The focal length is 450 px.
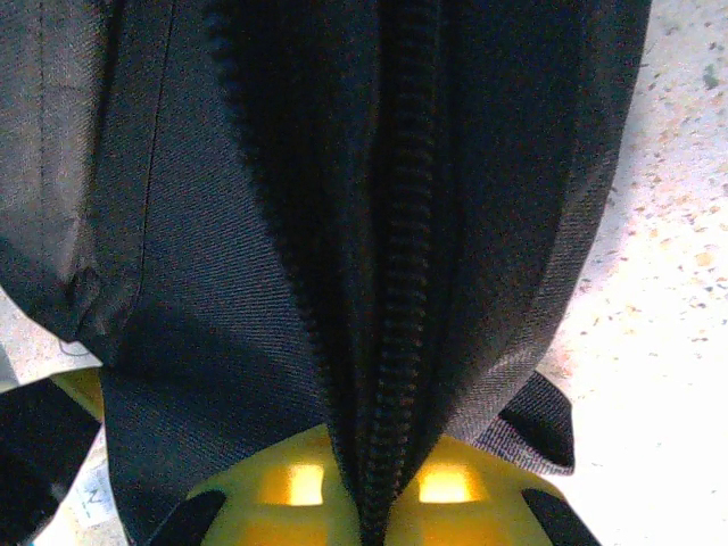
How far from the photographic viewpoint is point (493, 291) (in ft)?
0.33

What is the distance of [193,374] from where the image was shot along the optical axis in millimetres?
210

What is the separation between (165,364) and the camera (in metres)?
0.22

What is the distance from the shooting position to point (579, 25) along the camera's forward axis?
112 millimetres

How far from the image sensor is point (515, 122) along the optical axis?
10.9 cm

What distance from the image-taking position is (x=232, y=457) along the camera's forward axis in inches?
6.71

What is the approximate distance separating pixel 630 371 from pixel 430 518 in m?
0.11

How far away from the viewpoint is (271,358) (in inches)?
7.29

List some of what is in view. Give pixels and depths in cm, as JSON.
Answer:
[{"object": "zipper", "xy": [394, 286], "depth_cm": 7.2}]

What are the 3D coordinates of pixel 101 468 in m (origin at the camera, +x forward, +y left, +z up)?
(0.343, 0.205, -0.148)

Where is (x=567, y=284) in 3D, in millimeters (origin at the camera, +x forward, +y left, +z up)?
(126, -57, -2)

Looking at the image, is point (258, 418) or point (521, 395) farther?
point (258, 418)

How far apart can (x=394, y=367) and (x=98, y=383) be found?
8.64 inches

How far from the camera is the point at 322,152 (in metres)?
0.07

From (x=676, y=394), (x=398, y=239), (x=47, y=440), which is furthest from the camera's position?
(x=47, y=440)

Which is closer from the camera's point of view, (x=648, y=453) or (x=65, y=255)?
(x=648, y=453)

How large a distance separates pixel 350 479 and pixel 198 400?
151 mm

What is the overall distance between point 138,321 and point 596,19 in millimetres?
243
